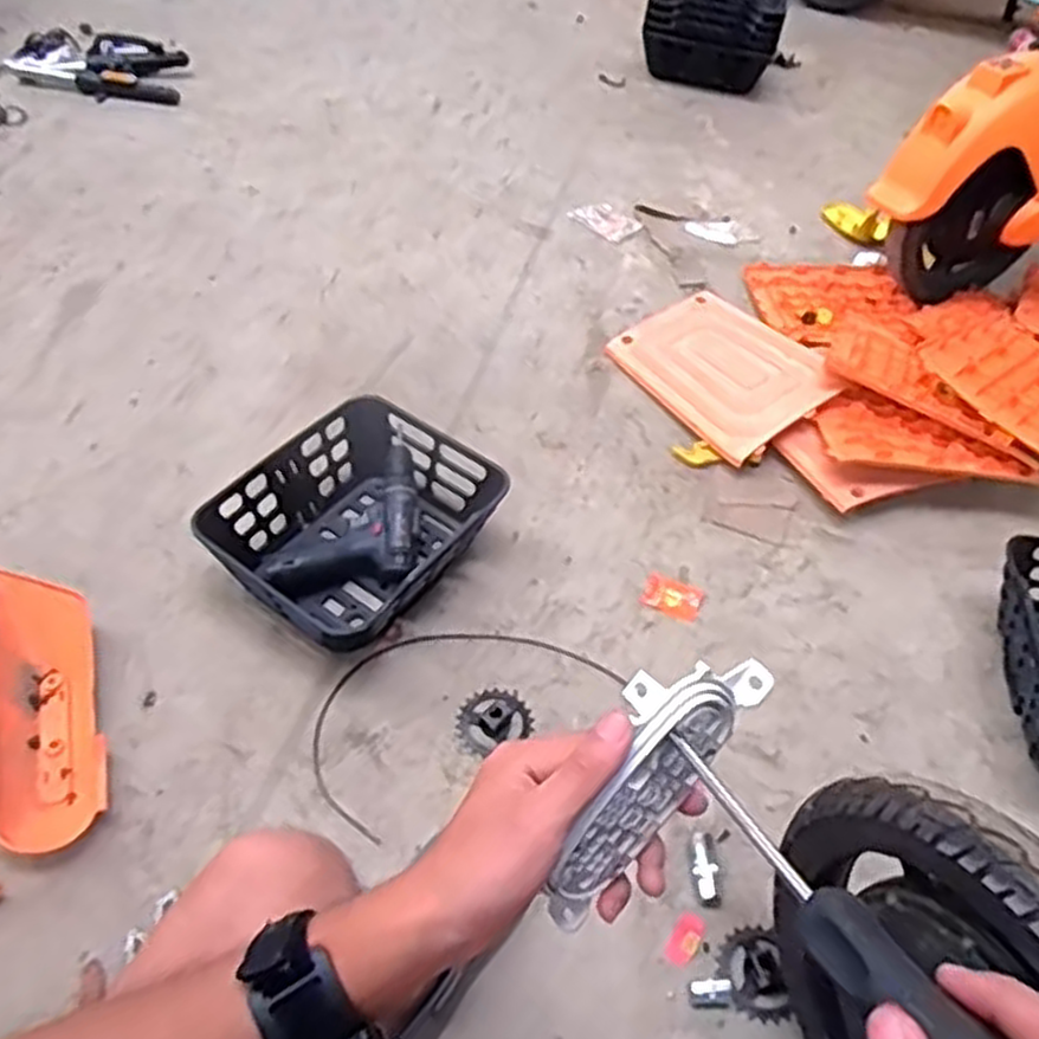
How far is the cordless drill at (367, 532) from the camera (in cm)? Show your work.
Opposite edges: (270, 584), (409, 449)
Physical size ≈ 25.1 cm
Size in pixels = √((409 − 270)² + (584 − 449)²) = 194 px
Focal length ≈ 890 px
Depth = focal length × physical size / size in pixels = 890 × 25.1 / 194 = 115.1 cm
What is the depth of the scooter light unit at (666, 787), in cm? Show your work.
Opposite edges: (757, 661), (553, 920)
Physical size ≈ 15.1 cm
Size in pixels = √((757 − 553)² + (920 − 661)²) = 330 px
Depth = focal length × physical size / size in pixels = 890 × 15.1 / 330 = 40.7 cm
